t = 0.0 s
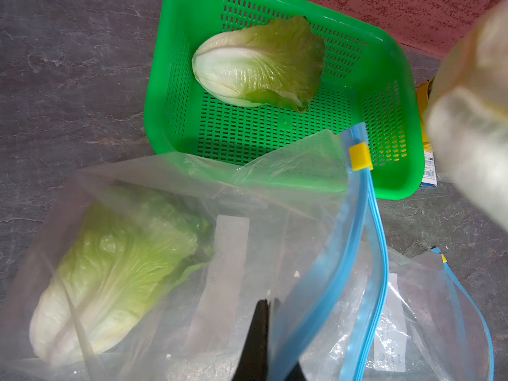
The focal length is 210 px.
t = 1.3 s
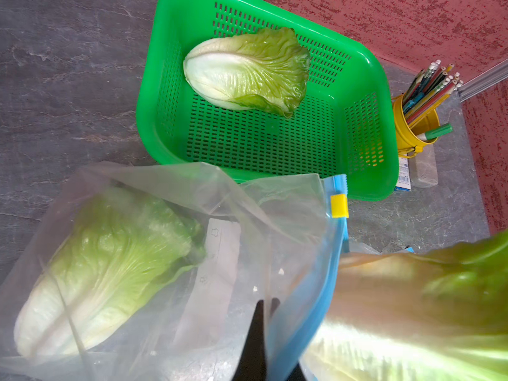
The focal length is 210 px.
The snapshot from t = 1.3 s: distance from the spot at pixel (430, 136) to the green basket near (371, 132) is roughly 10 cm
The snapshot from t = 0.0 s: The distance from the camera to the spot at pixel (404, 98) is 33 cm.
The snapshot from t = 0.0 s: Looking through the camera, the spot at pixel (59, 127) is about 30 cm away.
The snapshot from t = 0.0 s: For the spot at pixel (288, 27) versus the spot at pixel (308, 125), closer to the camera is the spot at pixel (288, 27).
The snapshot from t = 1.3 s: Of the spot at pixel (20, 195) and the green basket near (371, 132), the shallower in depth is the spot at pixel (20, 195).
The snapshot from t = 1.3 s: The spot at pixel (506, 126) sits 56 cm from the camera.
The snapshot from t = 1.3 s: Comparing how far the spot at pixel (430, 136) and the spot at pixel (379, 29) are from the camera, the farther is the spot at pixel (379, 29).
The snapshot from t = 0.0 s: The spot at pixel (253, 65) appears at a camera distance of 28 cm.
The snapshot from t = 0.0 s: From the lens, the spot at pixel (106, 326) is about 21 cm away.
